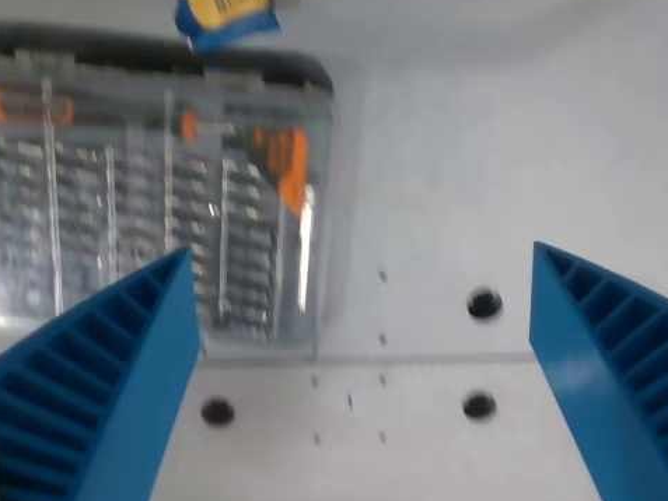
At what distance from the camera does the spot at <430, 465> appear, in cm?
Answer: 46.4
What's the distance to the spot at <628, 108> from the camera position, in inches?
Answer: 15.2
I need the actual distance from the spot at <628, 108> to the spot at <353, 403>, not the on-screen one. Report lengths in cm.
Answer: 20.3
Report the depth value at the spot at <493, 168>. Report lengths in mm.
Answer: 397
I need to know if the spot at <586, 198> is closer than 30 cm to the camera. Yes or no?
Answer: No.
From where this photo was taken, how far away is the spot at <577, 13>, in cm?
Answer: 36.9
